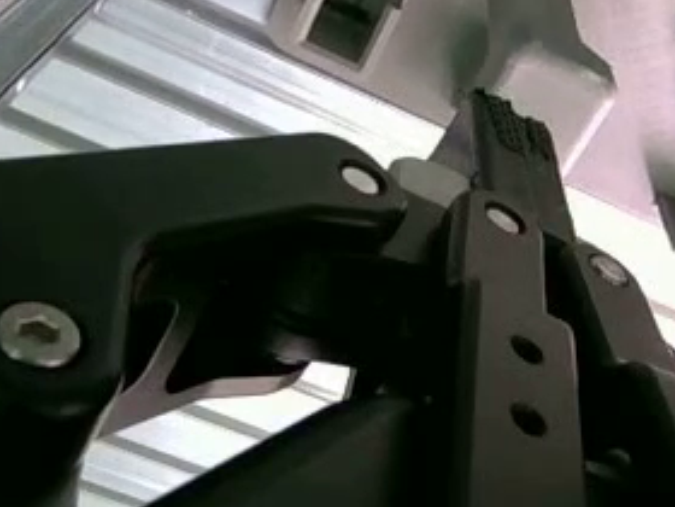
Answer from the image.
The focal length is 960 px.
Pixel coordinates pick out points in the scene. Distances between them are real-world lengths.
Pixel column 220, row 172 and pixel column 382, row 500 sit about 1.7 inches from each other.
Pixel column 394, row 257 and pixel column 365, row 457 sit about 1.5 inches from each other.
Pixel column 642, row 271 and pixel column 336, row 300 sit about 12.8 inches from each other.
The depth of pixel column 336, row 300 is 4.5 inches.
